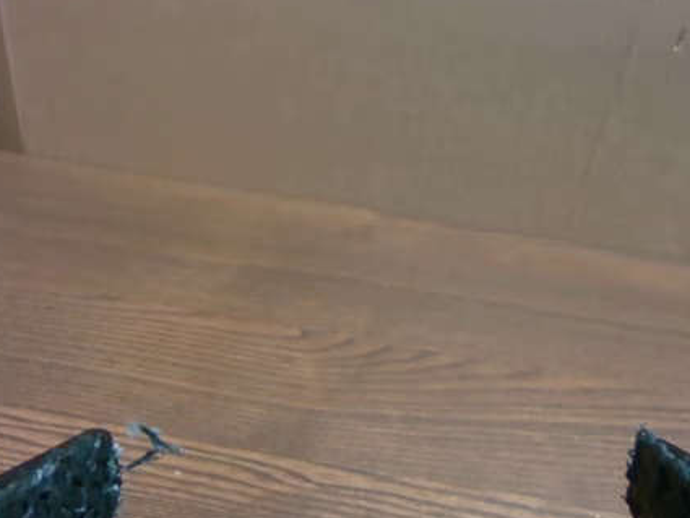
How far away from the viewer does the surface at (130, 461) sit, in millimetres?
296 mm
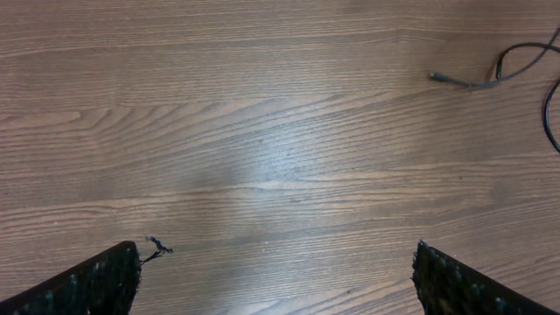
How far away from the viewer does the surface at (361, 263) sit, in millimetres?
411 mm
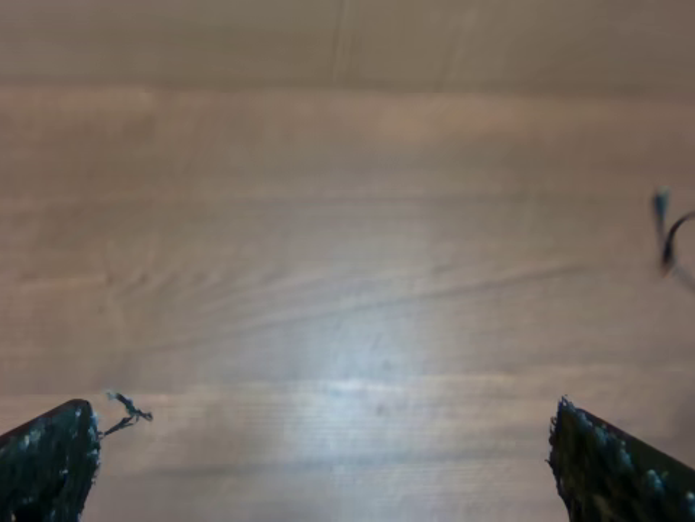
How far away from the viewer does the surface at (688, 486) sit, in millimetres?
64 mm
